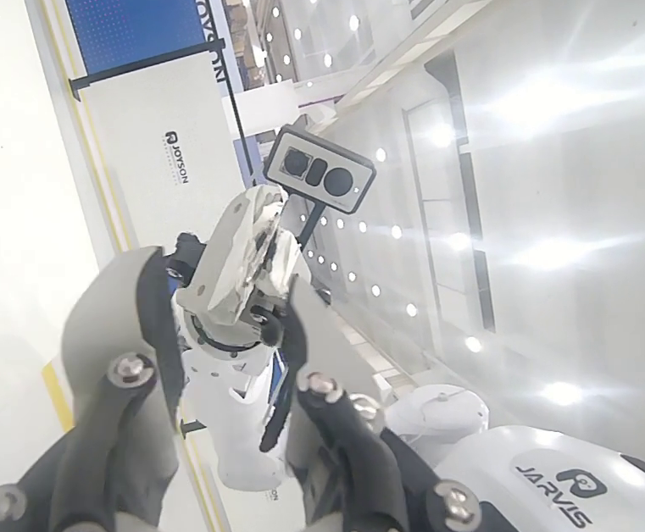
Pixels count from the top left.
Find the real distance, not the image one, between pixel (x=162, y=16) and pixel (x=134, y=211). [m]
1.42 metres.
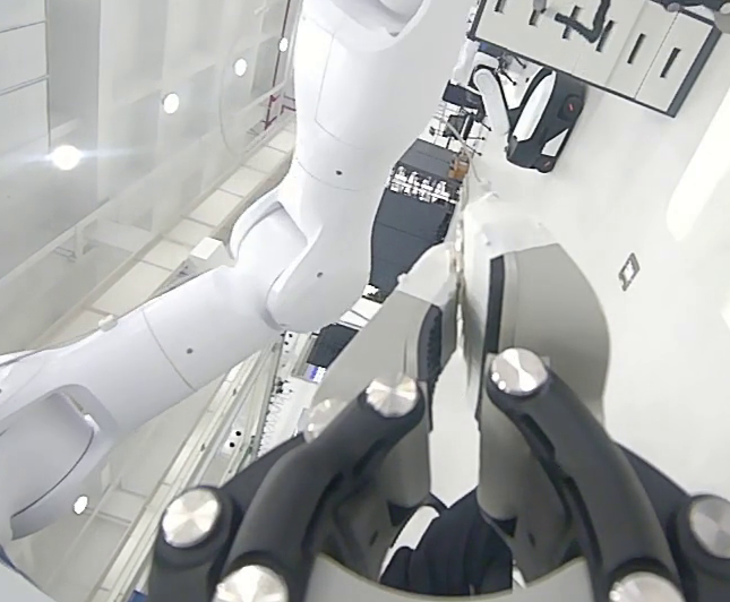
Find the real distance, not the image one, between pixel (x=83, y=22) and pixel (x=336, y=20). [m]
4.30 metres.
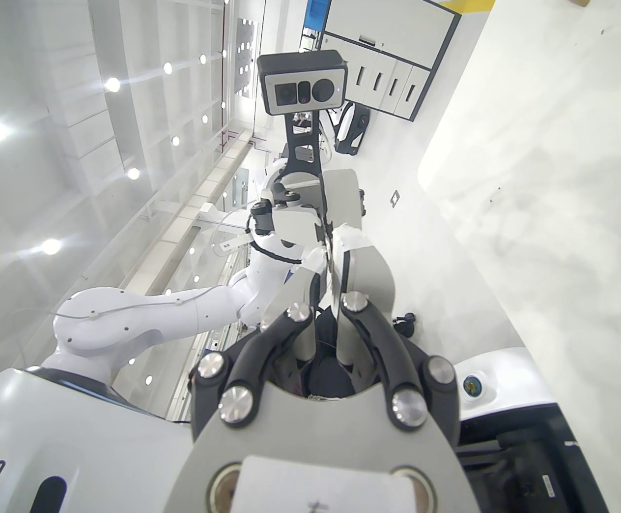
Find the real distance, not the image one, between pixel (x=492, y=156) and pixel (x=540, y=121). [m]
0.06 metres.
